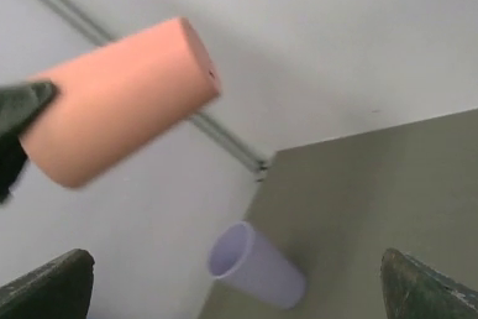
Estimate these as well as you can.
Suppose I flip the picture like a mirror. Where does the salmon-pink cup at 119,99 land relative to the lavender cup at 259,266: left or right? right
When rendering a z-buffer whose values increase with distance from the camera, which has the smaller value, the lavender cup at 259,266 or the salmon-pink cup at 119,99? the salmon-pink cup
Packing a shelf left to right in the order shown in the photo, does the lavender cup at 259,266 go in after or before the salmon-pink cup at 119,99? after
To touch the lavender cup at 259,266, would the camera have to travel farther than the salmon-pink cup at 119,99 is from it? yes
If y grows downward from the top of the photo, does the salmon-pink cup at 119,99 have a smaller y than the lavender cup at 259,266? yes
